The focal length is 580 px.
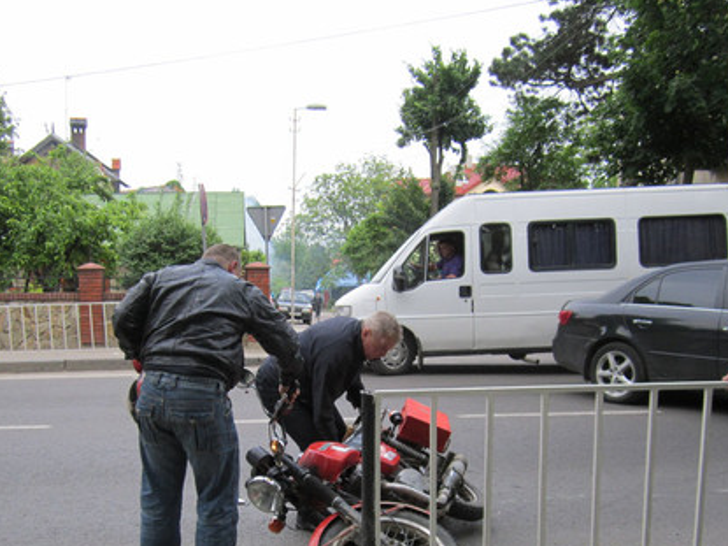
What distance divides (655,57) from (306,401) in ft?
44.1

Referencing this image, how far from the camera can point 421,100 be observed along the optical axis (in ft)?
74.3

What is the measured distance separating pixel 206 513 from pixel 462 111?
21744 millimetres

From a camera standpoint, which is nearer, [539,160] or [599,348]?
[599,348]

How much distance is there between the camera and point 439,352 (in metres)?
8.79

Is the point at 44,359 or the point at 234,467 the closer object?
the point at 234,467

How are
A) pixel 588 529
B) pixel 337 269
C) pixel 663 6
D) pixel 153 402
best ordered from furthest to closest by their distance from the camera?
pixel 337 269 → pixel 663 6 → pixel 588 529 → pixel 153 402

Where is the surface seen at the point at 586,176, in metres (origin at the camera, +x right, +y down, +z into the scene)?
(10.34, -4.51, 28.50)

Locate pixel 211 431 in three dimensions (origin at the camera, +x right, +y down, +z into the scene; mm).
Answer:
(-654, 676, 2449)

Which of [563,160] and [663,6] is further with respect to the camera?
[563,160]

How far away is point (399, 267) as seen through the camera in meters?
8.67

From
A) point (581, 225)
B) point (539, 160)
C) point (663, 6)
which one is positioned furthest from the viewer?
point (539, 160)

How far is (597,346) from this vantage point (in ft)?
22.8

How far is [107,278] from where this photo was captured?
14543 mm

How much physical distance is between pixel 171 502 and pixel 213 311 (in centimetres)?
90

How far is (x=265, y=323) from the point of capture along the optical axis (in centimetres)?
267

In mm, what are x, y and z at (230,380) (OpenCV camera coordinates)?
(-611, 490, 2625)

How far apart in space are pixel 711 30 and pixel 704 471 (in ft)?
47.5

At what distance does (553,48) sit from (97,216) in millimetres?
13683

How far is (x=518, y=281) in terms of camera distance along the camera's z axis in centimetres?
869

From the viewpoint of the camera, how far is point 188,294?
2.57m

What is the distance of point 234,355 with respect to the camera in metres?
2.57

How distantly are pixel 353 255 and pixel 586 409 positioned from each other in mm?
31036
